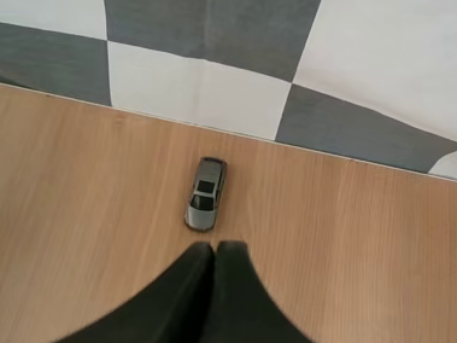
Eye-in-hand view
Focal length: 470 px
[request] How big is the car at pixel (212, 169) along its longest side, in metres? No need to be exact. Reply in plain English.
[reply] At its longest, the car at pixel (212, 169) measures roughly 0.06 metres.
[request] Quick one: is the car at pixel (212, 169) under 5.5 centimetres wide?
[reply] Yes.
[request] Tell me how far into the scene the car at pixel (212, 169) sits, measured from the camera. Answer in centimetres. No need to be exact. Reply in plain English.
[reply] Measured from the camera, the car at pixel (212, 169) is 41 centimetres away.
